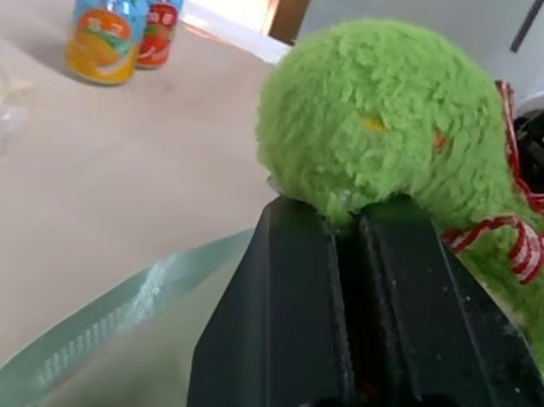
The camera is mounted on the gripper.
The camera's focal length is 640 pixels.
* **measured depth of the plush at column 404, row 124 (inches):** 3.5
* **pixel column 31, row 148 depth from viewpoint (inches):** 17.5
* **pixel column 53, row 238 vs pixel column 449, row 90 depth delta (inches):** 11.3
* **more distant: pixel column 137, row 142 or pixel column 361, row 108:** pixel column 137, row 142
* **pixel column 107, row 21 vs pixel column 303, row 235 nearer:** pixel column 303, row 235
